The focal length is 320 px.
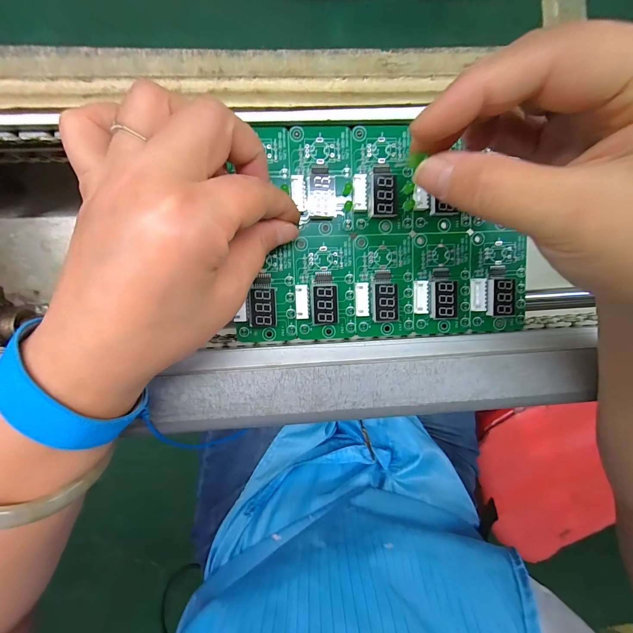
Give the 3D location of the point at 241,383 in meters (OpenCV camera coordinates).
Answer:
(-0.044, 0.039, 0.188)

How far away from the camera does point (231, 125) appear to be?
0.133 meters

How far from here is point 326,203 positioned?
18.8 cm

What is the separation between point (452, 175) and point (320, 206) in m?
0.083

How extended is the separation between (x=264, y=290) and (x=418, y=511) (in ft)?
0.806

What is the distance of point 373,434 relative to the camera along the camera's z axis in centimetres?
37.0

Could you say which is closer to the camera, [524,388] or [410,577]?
[410,577]

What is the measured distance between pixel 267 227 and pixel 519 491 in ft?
2.187

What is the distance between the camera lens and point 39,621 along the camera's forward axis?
938mm

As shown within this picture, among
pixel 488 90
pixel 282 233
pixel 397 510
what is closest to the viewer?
pixel 488 90

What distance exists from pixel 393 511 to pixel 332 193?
24.7 centimetres

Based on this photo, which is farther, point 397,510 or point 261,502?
point 261,502

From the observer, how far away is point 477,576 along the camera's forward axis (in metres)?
0.187

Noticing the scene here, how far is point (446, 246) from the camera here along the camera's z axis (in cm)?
20.1

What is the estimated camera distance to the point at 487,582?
0.599 feet

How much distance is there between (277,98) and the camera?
17.5cm

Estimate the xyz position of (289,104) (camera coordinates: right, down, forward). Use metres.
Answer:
(-0.015, -0.116, 0.177)

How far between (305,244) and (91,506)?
131.5cm

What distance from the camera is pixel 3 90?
16.4 cm

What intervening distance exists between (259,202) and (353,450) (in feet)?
0.893

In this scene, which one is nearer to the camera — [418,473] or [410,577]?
[410,577]

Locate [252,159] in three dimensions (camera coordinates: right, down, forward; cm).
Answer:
(-3.0, -7.3, 15.0)

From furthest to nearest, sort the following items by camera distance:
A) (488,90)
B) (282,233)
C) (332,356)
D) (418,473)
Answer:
1. (418,473)
2. (332,356)
3. (282,233)
4. (488,90)
